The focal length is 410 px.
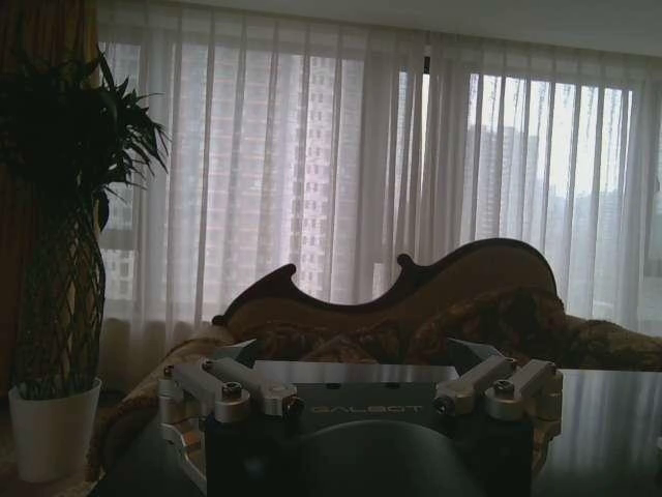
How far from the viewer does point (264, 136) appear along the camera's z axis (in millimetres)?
2436

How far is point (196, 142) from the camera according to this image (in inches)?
94.26

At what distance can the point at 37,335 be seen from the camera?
159.4 centimetres

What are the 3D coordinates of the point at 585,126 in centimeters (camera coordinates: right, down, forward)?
(168.5, -84.4, 267.2)

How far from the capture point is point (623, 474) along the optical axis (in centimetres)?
40.7

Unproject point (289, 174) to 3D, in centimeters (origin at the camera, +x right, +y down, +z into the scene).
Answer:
(-25.6, -48.1, 246.1)

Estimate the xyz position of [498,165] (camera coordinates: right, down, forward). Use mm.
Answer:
(1077, -577, 2626)

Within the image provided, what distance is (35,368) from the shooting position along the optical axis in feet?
5.24

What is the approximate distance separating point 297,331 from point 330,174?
114.6cm

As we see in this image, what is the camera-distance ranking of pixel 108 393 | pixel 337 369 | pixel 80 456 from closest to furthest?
pixel 337 369
pixel 80 456
pixel 108 393

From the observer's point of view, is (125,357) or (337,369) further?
(125,357)

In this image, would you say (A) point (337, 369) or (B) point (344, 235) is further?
(B) point (344, 235)

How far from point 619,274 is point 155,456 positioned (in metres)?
3.14

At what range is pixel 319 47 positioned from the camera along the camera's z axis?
8.052ft

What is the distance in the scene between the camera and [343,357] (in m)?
1.55

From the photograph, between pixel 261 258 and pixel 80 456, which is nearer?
pixel 80 456

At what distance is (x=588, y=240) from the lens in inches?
105.71

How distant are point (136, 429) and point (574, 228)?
2.75 m

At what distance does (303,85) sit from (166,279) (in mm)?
1416

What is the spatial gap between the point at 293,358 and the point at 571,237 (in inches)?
82.63

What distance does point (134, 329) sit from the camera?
2.40 metres

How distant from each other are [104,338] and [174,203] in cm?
88.3

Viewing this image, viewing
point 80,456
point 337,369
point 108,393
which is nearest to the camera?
point 337,369
